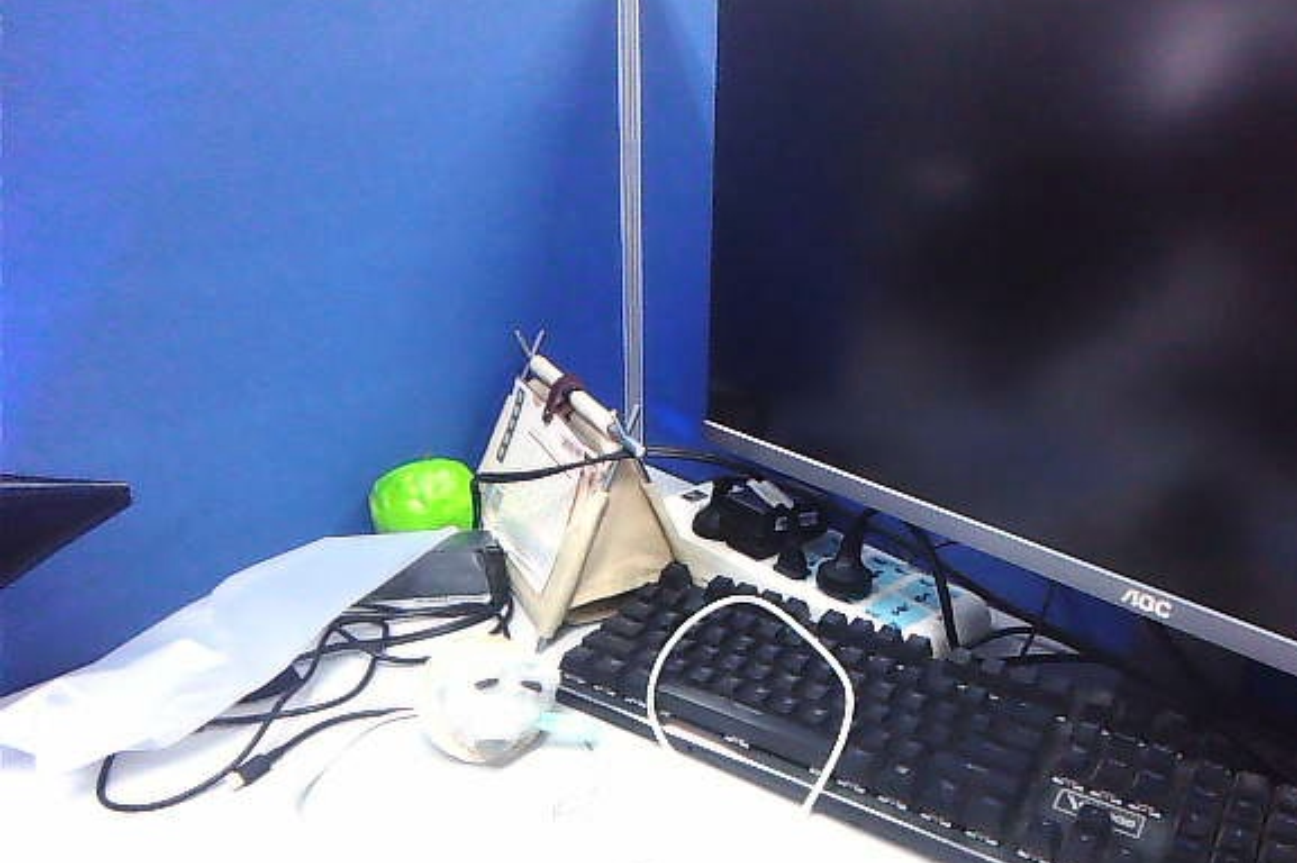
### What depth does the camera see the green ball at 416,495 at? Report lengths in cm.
74.3 centimeters

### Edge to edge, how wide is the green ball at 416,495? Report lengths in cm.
5.2 centimeters

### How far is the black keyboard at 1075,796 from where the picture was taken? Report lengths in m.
0.521 meters

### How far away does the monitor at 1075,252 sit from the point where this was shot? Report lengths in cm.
47.3 centimeters

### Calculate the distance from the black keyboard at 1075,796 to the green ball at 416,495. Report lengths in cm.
48.6 centimeters

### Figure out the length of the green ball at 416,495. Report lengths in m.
0.073 meters

